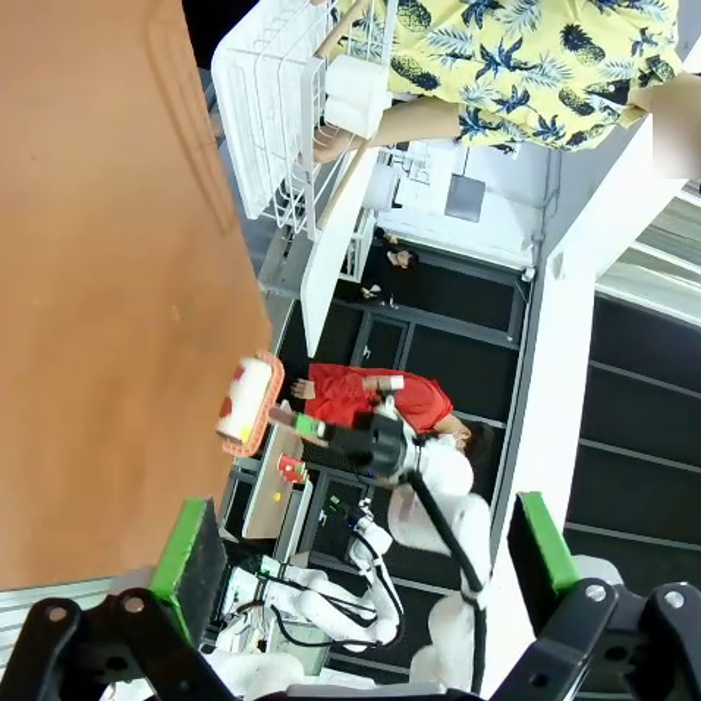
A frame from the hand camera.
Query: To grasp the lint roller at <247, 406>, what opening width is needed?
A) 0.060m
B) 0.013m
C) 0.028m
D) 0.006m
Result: A)
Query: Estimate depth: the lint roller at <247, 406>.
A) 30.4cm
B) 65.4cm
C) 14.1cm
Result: B)
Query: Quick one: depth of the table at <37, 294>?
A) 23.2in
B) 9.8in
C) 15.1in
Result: C)
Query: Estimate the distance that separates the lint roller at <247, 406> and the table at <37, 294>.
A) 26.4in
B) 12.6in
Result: B)
